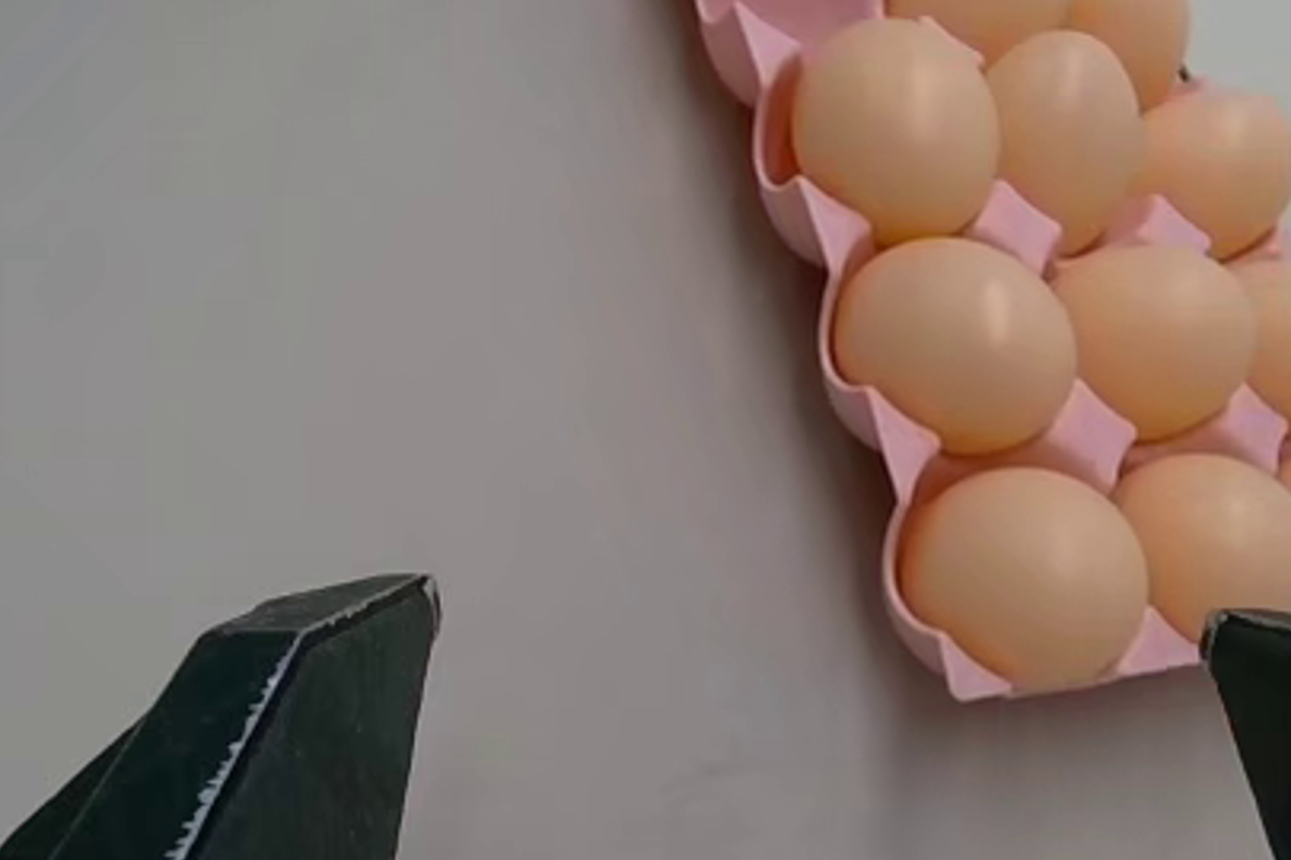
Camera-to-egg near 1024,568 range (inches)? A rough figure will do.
roughly 8 inches
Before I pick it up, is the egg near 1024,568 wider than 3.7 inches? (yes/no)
no
